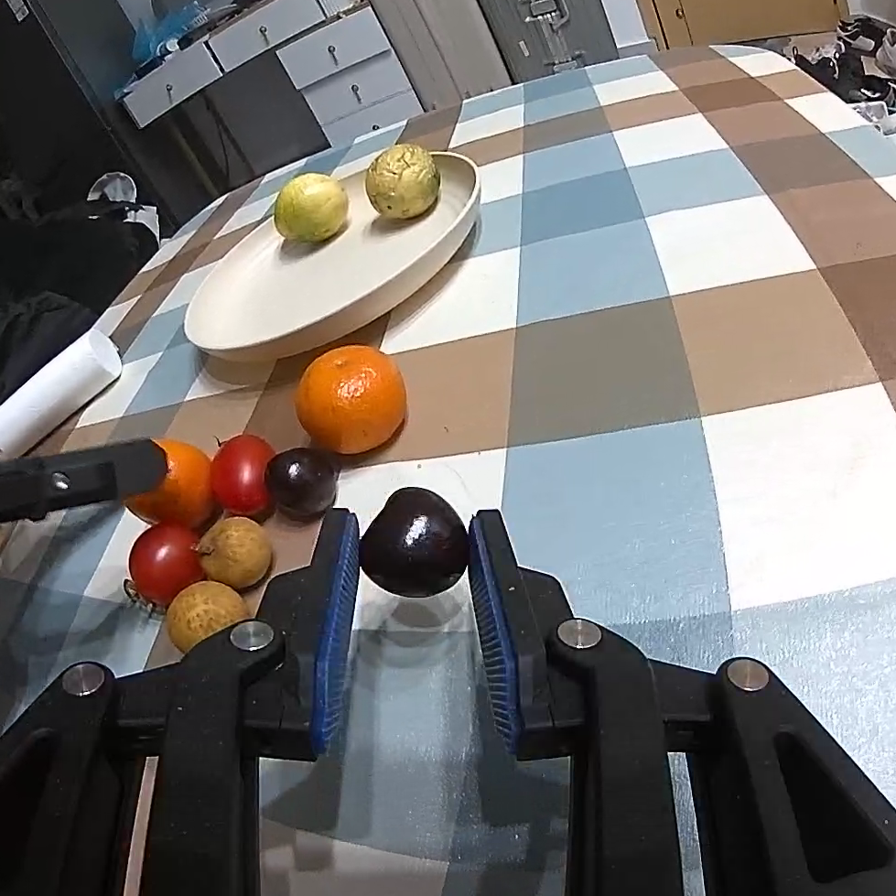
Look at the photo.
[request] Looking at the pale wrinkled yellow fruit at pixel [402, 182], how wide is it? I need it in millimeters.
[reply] 45 millimeters
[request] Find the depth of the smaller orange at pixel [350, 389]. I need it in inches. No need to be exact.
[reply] 8 inches
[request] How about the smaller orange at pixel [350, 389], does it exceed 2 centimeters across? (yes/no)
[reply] yes
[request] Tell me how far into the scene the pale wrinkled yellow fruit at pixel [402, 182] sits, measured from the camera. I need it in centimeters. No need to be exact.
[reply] 31 centimeters
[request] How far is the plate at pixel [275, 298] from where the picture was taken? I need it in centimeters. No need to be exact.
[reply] 35 centimeters
